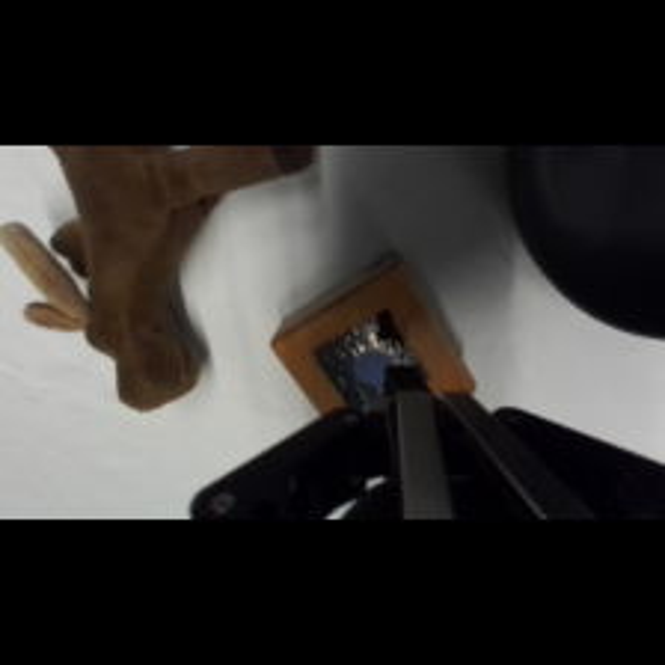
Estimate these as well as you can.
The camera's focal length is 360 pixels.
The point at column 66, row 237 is 0.02 m above the table.
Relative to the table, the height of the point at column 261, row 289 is 0.00 m.
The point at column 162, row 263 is 0.04 m above the table.
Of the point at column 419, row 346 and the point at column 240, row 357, the point at column 240, row 357 is lower.
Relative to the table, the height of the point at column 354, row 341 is 0.04 m.
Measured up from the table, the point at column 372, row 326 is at 0.04 m.
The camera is 0.23 m above the table.
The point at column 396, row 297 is 0.04 m above the table.
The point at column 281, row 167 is 0.04 m above the table.
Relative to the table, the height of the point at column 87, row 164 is 0.05 m.
